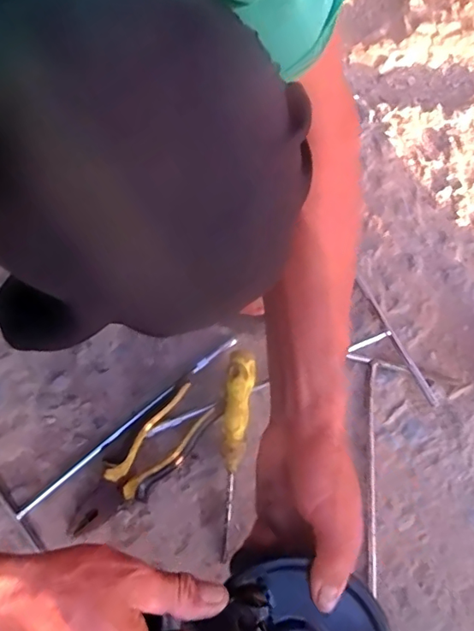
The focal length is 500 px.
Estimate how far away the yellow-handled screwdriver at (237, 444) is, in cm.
50.5
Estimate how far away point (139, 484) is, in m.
0.49
